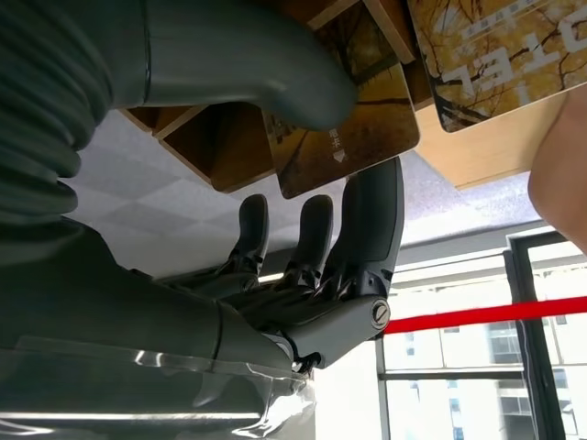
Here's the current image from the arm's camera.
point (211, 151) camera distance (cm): 16.2
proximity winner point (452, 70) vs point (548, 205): point (452, 70)
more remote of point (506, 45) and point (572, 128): point (572, 128)
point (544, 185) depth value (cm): 39.2
